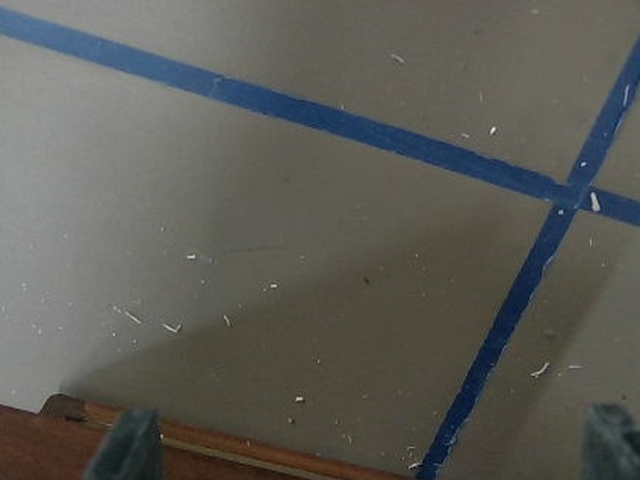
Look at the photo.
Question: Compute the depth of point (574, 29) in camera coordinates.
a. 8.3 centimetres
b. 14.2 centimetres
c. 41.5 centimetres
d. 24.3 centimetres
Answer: d. 24.3 centimetres

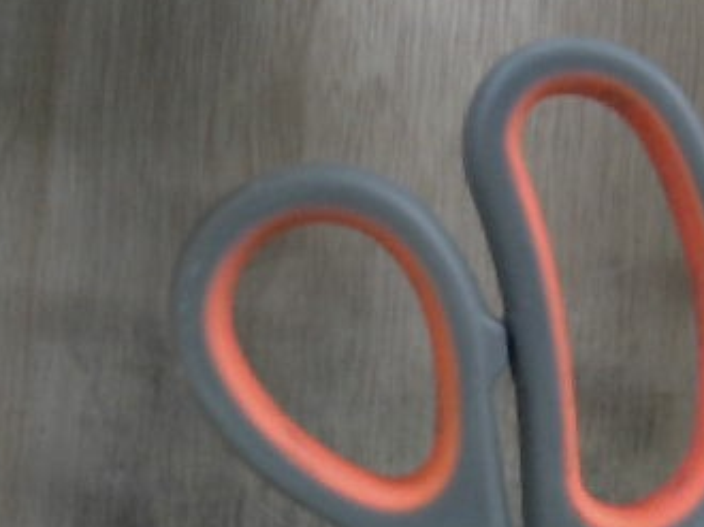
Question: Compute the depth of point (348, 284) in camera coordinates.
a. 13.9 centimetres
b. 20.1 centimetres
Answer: b. 20.1 centimetres

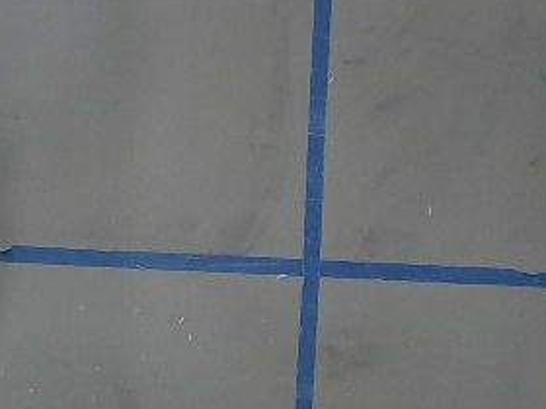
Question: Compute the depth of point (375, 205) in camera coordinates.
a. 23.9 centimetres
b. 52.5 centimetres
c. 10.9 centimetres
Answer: b. 52.5 centimetres

